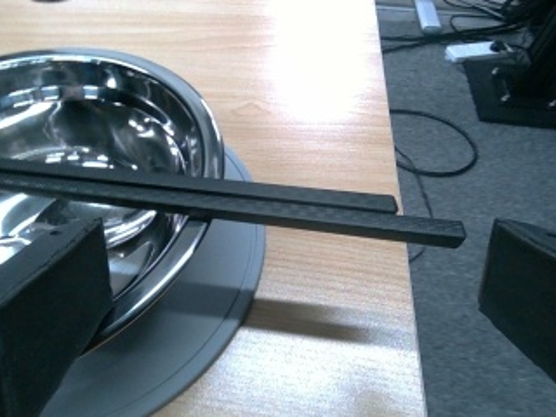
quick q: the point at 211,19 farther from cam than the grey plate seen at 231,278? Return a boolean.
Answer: true
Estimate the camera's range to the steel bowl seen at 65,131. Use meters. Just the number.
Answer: 0.163
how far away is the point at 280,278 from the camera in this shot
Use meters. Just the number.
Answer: 0.154
